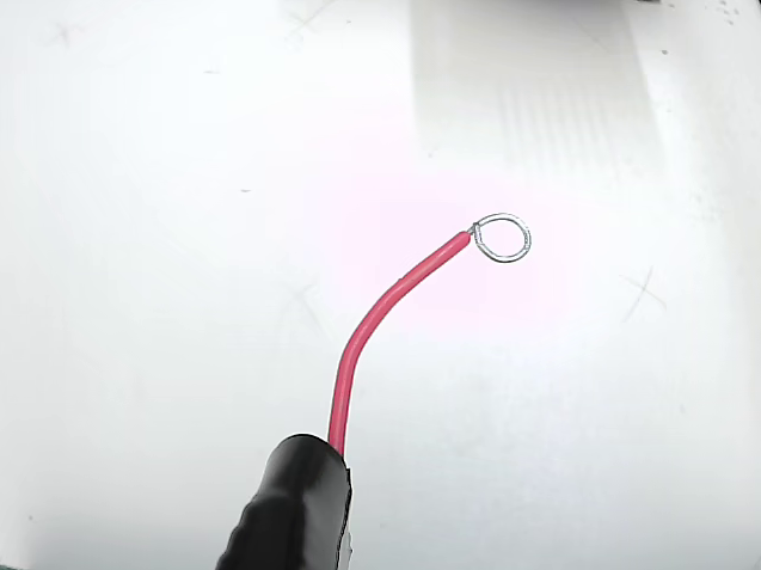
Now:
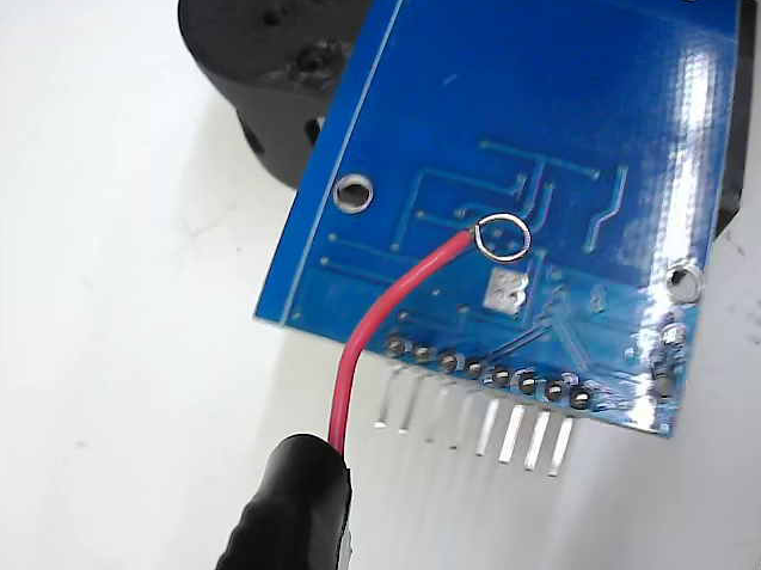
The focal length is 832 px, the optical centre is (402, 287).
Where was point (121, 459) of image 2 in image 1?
[290, 185]
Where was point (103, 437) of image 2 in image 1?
[265, 174]
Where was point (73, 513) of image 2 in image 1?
[247, 248]
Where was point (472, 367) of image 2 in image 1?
out of view
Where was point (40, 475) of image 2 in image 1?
[199, 228]
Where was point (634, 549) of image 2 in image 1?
[731, 153]
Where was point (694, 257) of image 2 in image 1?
out of view
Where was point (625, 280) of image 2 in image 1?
out of view
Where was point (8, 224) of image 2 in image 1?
[111, 57]
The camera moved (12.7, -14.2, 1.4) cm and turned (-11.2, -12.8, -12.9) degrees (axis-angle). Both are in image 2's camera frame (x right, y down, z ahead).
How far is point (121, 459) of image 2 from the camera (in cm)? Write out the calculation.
Match in image 1: (290, 185)
Lens distortion: too large to triangulate
Estimated depth ≈ 24.6 cm
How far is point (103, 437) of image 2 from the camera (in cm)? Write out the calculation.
Match in image 1: (265, 174)
Lens distortion: too large to triangulate
Estimated depth ≈ 24.8 cm
